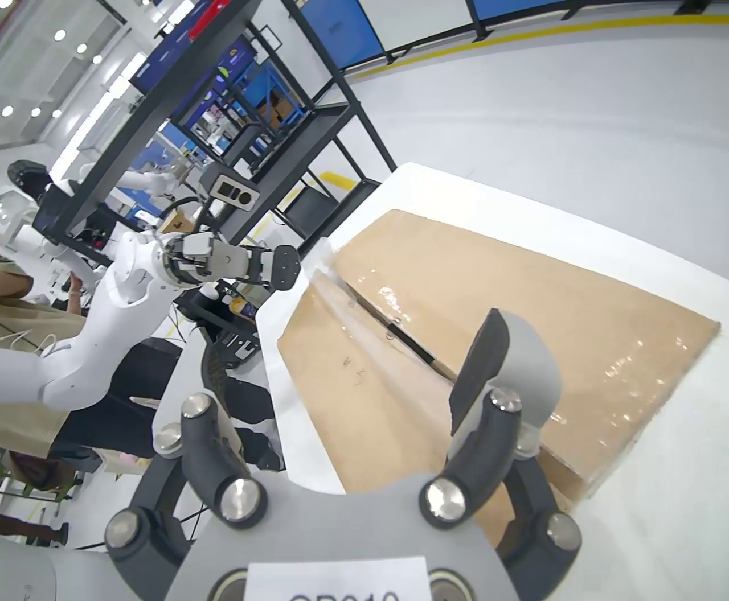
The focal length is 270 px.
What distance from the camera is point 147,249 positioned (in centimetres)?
36.2

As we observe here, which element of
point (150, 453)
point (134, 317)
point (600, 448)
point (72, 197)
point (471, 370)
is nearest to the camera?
point (471, 370)

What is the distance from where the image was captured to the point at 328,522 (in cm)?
5.5

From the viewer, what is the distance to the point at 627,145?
1.00 metres

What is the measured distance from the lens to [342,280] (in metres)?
0.32

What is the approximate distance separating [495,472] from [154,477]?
0.09 metres

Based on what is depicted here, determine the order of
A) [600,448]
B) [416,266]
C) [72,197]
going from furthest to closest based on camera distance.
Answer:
[72,197]
[416,266]
[600,448]

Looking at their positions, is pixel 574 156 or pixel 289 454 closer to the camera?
pixel 289 454

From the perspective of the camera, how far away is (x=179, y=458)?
75 millimetres

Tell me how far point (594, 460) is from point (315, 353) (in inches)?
9.40

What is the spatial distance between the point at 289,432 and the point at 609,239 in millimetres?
548

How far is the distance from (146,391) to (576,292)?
3.030ft

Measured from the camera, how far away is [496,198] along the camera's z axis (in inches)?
18.45

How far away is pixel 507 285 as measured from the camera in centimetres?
20.9

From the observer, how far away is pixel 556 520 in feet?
0.20

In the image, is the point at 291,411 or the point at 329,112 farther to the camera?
the point at 329,112

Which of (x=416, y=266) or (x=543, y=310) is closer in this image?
(x=543, y=310)

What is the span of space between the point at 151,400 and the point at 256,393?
0.36m

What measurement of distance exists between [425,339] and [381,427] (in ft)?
0.25

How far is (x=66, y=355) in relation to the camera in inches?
16.89

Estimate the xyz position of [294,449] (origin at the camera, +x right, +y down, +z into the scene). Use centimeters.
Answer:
(-10.0, 25.2, 45.2)

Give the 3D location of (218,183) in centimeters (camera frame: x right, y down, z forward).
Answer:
(-16.7, -13.8, 32.9)

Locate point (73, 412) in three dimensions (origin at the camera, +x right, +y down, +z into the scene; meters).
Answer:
(-0.643, 0.263, 0.592)
